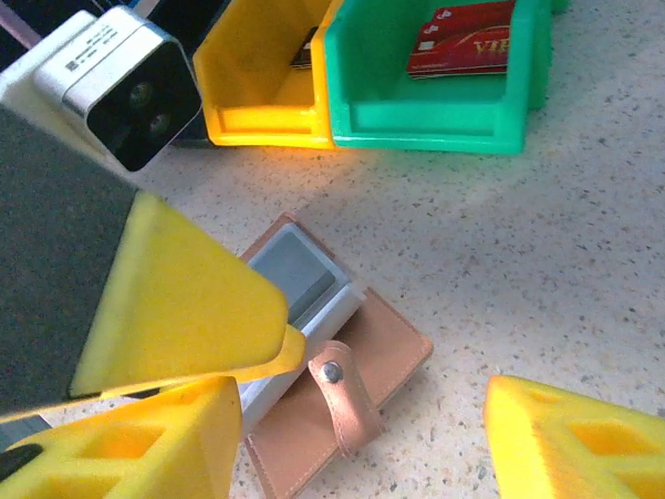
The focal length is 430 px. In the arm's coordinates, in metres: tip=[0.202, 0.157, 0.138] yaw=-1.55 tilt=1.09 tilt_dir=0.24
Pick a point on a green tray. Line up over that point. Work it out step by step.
Green tray: at (443, 123)
Going straight down, the gripper lands at: (476, 461)
Error right in the picture ≈ 0.015 m, after correcting for the viewing angle (in raw pixels, the point is left of the landing spot)
Error up in the picture ≈ 0.167 m
Picture right, in the arm's axes = (cos(yaw), sin(yaw)) = (cos(-1.55), sin(-1.55)) = (0.021, -1.000)
Picture up, in the arm's axes = (-sin(yaw), cos(yaw)) = (1.000, 0.021)
Move = error right * picture right + error up * picture up = 0.015 * (0.021, -1.000) + 0.167 * (1.000, 0.021) = (0.167, -0.011) m
New position = tip + move = (0.202, 0.157) + (0.167, -0.011) = (0.369, 0.146) m
Length of the move = sqrt(0.167^2 + (-0.011)^2) = 0.167 m
Lined up before moving (within 0.02 m)? 0.167 >= 0.02, so no
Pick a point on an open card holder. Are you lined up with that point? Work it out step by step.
Open card holder: at (382, 355)
Going straight down, the gripper lands at: (476, 461)
Error right in the picture ≈ -0.033 m
Error up in the picture ≈ 0.046 m
Picture right, in the arm's axes = (cos(yaw), sin(yaw)) = (cos(-1.55), sin(-1.55)) = (0.021, -1.000)
Picture up, in the arm's axes = (-sin(yaw), cos(yaw)) = (1.000, 0.021)
Move = error right * picture right + error up * picture up = -0.033 * (0.021, -1.000) + 0.046 * (1.000, 0.021) = (0.045, 0.034) m
New position = tip + move = (0.202, 0.157) + (0.045, 0.034) = (0.247, 0.191) m
Length of the move = sqrt(0.045^2 + 0.034^2) = 0.056 m
Lined up (within 0.02 m)? 0.056 >= 0.02, so no
